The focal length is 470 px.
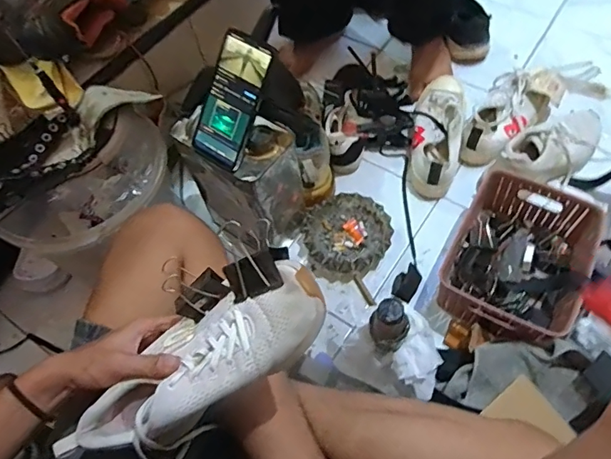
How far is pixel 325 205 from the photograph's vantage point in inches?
32.48

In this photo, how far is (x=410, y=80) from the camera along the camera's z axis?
98.7 cm

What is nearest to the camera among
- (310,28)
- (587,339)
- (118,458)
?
(118,458)

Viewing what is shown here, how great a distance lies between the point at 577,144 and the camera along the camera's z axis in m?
0.83

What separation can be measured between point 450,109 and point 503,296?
35.8cm

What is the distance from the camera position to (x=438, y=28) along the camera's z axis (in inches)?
37.86

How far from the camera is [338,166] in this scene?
0.88 m

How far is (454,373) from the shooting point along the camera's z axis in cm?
64.6

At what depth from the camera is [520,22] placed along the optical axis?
1.07 m

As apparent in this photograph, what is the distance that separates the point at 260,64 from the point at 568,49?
2.680ft

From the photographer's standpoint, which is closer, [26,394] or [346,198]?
[26,394]

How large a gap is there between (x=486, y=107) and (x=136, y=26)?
2.246 feet

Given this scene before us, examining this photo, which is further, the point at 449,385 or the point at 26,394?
the point at 449,385

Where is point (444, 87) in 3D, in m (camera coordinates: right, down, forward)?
(0.279, -0.284, 0.919)

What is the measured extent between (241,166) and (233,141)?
4.0 cm

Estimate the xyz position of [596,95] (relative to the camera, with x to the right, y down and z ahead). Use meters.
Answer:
(0.620, -0.285, 0.960)

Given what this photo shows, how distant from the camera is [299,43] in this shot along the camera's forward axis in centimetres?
104.1

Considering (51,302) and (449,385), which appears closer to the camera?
(449,385)

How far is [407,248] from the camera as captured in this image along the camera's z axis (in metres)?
0.80

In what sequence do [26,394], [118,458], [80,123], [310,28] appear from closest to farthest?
[26,394]
[118,458]
[80,123]
[310,28]

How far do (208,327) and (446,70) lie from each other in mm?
773

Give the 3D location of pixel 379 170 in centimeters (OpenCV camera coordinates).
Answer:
(14.3, -11.5, 89.7)

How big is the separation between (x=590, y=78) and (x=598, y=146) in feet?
0.66
